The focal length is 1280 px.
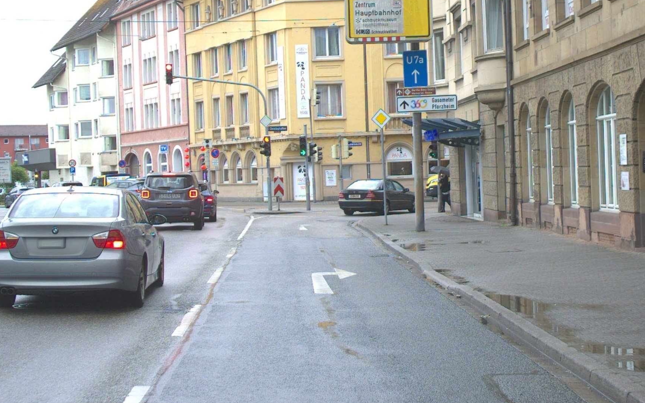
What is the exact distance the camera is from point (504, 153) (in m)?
34.9

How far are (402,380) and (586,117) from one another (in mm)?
17543

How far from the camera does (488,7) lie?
33.2m

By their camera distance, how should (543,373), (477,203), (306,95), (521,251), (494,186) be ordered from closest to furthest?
(543,373)
(521,251)
(494,186)
(477,203)
(306,95)

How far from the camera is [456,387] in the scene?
927 cm

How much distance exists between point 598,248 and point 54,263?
11522 millimetres

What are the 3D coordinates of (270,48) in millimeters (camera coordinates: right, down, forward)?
(-3090, -8958, 75695)

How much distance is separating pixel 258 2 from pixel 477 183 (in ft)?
129

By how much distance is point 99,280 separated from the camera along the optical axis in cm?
1372

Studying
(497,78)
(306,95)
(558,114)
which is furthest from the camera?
(306,95)

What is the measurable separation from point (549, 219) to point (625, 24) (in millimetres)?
7827

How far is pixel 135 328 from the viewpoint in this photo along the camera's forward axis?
1287 cm

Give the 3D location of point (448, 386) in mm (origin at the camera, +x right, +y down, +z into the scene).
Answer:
(915, 1337, 9355)

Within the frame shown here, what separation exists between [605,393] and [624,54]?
13.6 metres

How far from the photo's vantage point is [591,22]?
2427cm

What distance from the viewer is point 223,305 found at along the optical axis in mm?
14808

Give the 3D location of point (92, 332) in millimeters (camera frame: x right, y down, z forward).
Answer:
(-2327, 1319, 12975)

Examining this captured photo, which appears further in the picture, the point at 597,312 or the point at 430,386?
the point at 597,312

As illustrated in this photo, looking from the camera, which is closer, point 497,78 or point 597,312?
point 597,312

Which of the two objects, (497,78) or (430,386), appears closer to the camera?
(430,386)

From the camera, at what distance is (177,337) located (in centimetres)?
1225

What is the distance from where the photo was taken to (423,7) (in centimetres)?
3082

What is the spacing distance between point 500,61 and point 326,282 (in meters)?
16.0
